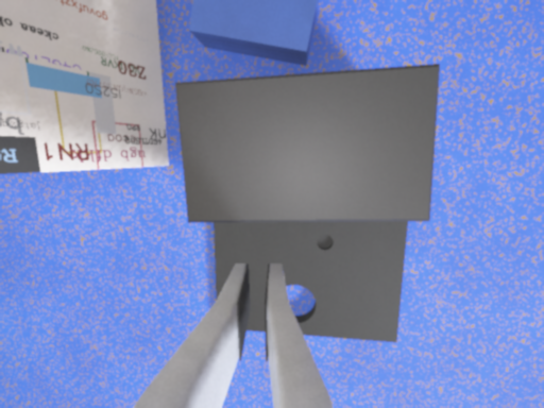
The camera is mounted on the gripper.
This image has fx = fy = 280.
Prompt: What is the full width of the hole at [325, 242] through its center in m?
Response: approx. 0.01 m

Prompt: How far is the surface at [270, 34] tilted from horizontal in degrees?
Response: approx. 0°

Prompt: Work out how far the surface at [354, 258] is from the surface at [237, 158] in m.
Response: approx. 0.10 m

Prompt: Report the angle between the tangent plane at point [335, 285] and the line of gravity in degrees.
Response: approx. 90°

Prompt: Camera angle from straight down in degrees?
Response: approx. 12°

